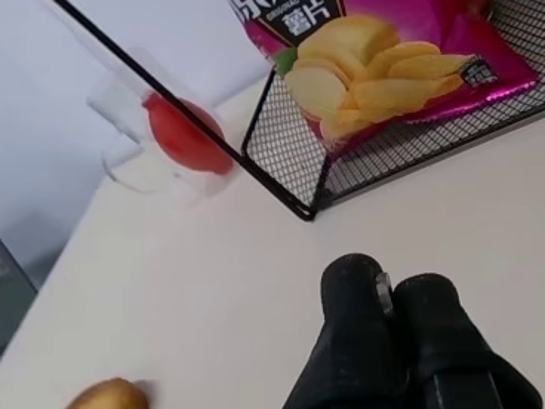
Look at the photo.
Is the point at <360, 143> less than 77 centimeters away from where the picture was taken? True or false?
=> true
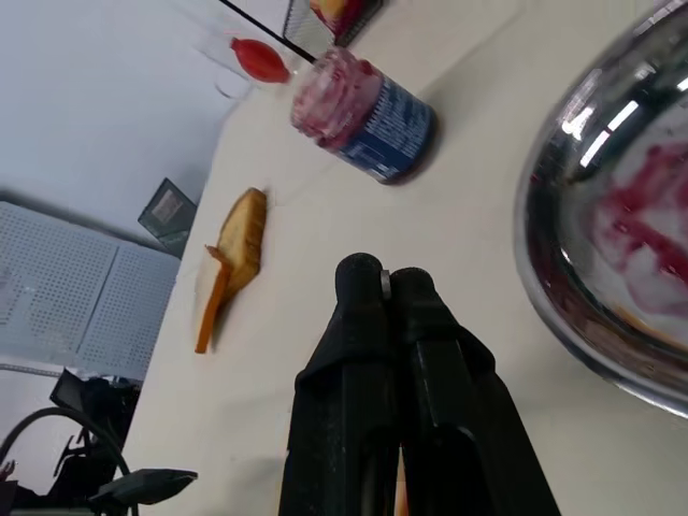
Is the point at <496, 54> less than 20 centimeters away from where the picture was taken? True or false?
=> false
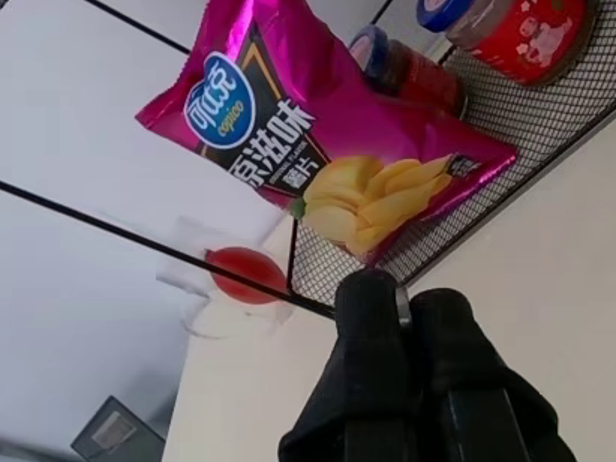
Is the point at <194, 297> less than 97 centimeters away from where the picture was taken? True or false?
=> true
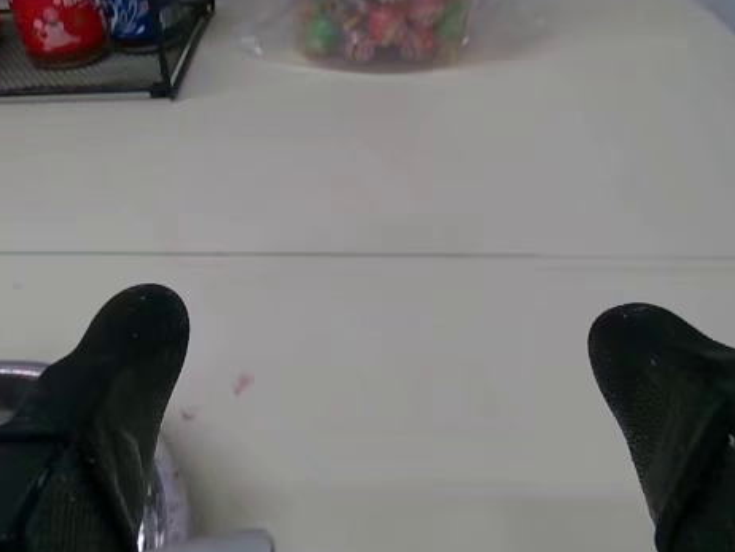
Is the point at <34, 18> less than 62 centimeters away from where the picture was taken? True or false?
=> true
